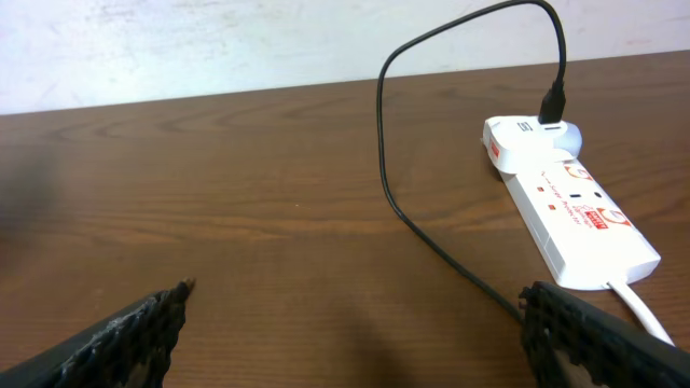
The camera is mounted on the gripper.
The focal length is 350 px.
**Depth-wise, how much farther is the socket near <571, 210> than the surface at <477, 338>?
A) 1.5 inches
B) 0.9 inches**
A

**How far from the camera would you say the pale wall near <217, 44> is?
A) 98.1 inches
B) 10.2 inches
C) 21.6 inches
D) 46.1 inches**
C

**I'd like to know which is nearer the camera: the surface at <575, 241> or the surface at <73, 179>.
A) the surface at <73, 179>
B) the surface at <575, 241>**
B

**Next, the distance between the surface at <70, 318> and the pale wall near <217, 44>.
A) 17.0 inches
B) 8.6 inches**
A

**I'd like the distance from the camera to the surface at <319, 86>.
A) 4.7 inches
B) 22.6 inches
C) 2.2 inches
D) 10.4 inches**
B

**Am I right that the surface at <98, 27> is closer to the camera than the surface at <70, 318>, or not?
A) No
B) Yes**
A

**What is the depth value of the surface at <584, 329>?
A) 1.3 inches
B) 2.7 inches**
B

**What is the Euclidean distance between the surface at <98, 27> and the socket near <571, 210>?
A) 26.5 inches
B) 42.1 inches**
A

